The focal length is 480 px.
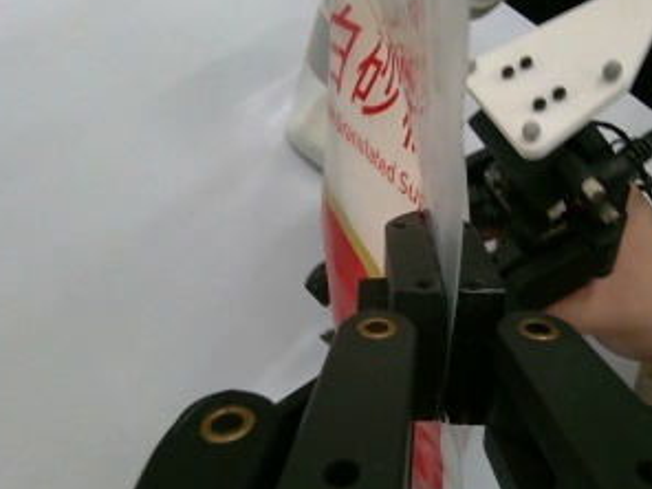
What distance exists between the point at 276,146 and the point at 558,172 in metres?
0.204

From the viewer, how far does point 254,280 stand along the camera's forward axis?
0.274 meters

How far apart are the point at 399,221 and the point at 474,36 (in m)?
0.396

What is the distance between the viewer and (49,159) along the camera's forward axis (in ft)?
0.918

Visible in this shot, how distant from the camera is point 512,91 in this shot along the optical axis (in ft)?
0.515

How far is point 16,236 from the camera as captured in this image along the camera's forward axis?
0.256 metres

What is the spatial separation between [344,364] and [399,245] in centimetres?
3.6

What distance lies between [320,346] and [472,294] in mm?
194

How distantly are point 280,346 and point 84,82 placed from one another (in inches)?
8.02

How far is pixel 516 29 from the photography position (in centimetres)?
45.8

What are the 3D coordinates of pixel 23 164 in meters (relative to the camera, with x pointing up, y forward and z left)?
(0.043, 0.275, 0.161)

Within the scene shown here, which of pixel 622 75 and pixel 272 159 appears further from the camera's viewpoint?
pixel 272 159

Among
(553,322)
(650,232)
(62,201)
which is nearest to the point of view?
(553,322)

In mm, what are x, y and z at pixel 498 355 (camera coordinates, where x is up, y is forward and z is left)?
(-17, 72, -27)

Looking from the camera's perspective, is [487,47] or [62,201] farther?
[487,47]

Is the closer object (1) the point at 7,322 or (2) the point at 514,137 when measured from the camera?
(2) the point at 514,137

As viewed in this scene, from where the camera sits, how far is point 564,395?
2.24 inches

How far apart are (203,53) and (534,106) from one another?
262mm

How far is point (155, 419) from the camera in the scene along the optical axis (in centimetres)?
23.0

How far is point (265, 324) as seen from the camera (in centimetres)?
26.4

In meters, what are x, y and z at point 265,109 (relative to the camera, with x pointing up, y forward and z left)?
(0.093, 0.335, 0.040)

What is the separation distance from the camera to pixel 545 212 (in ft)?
0.579

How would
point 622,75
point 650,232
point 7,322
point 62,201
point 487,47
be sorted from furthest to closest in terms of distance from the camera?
1. point 487,47
2. point 62,201
3. point 7,322
4. point 650,232
5. point 622,75
